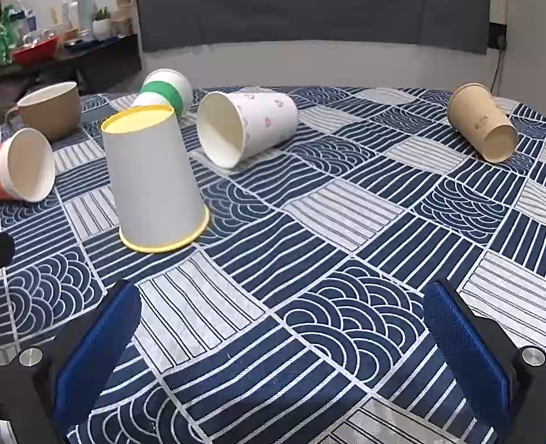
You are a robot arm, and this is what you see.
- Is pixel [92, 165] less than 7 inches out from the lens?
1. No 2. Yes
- 1
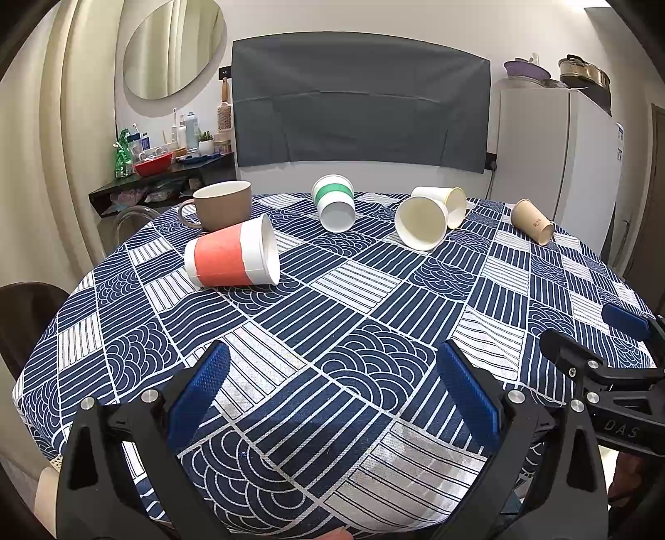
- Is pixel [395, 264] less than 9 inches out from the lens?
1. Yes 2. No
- 2
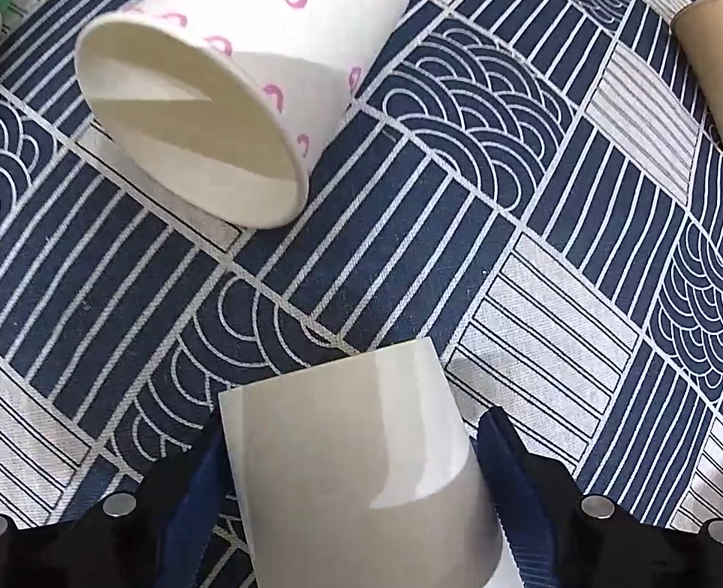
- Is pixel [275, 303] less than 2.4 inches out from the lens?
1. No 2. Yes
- 1
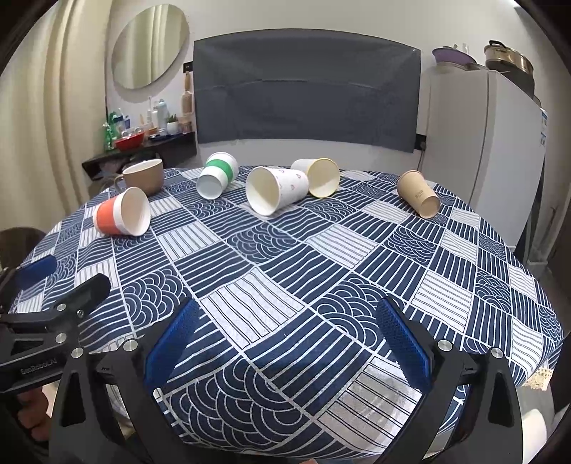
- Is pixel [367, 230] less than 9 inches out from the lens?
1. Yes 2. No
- 2
